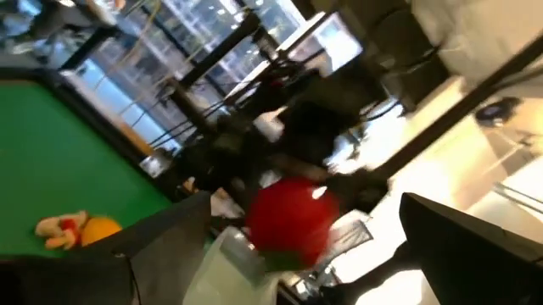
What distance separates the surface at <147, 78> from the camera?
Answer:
2.89 m
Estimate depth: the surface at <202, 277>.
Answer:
0.58 m
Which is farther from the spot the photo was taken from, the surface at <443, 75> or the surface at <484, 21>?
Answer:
the surface at <443, 75>
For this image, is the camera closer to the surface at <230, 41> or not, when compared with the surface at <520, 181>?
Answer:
yes
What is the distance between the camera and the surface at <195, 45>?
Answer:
2.89 m
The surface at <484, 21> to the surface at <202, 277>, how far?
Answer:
3.07 m
